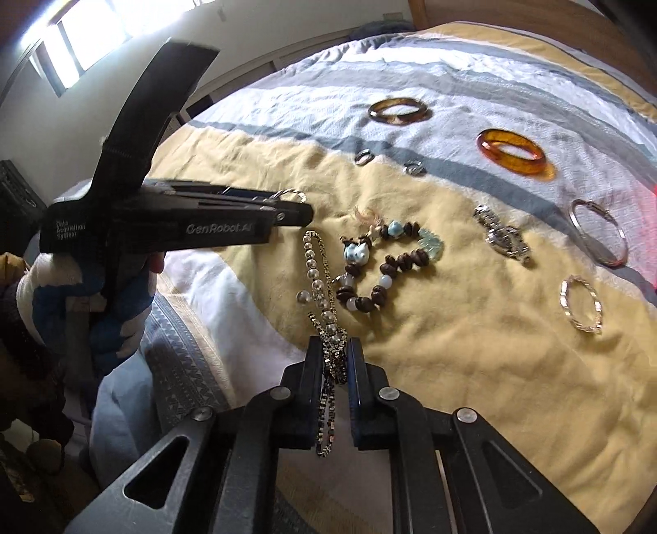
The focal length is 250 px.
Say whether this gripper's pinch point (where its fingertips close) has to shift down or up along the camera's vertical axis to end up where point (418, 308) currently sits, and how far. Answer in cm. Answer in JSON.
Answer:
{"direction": "up", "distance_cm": 2.1}

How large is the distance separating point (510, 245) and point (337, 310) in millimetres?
119

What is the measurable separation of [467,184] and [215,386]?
23.5cm

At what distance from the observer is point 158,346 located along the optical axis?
0.493 ft

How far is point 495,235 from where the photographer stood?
0.140 meters

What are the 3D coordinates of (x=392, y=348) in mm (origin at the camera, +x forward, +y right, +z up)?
(125, 30, -35)

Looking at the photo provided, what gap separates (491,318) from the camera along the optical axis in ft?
0.376

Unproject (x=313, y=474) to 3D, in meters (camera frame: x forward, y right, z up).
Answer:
(0.096, -0.010, -0.094)

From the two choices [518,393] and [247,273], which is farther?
[247,273]

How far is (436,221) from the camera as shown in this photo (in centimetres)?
16.0

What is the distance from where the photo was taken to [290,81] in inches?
20.04

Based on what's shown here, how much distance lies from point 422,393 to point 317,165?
223 millimetres

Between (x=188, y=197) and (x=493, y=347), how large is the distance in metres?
0.166

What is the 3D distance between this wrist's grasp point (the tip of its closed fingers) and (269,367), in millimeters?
43

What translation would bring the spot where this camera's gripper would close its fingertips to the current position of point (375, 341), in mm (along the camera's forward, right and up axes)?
(2, 21, 4)

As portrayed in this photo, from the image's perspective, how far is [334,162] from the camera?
23.6cm

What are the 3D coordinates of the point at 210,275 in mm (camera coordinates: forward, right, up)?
(205, -110, 4)

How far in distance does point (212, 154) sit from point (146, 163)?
33.9 cm

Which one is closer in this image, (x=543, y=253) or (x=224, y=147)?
(x=543, y=253)

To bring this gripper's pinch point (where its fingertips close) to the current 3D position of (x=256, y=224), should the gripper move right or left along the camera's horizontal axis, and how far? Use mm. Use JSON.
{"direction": "left", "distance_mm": 38}

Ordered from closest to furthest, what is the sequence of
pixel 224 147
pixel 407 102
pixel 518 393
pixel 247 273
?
pixel 518 393 < pixel 247 273 < pixel 407 102 < pixel 224 147

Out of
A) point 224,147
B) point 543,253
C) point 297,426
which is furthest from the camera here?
point 224,147

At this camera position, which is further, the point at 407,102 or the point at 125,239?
the point at 407,102

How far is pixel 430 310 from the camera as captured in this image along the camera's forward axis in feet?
0.423

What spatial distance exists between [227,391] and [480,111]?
0.389 meters

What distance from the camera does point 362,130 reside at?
0.255 m

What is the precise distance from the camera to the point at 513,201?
15.0 centimetres
